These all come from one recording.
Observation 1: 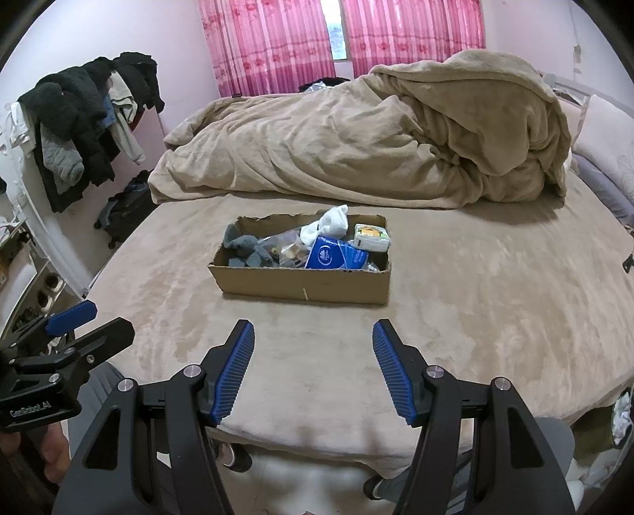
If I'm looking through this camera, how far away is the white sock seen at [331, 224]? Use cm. 33.0
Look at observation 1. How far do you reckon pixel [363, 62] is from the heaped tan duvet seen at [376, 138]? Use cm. 237.4
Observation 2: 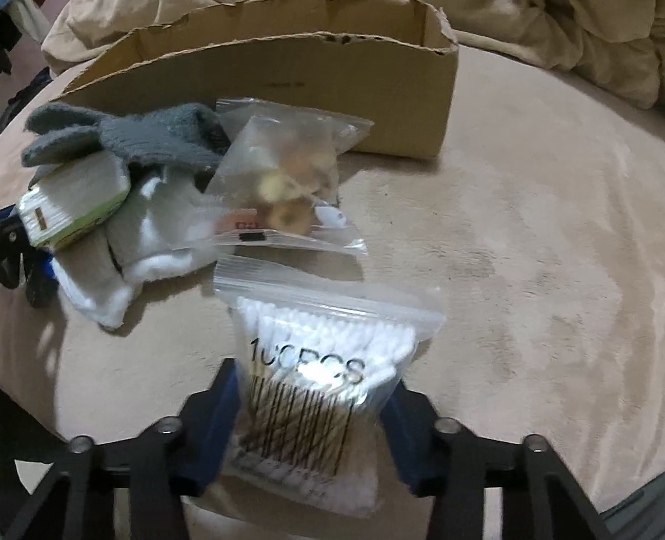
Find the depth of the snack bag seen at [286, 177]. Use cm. 12.0
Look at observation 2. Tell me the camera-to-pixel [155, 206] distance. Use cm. 11.3
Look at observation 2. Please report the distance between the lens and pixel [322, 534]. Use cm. 9.6
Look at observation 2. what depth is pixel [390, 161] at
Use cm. 16.4
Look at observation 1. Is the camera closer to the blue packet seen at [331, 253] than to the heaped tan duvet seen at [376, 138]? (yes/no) Yes
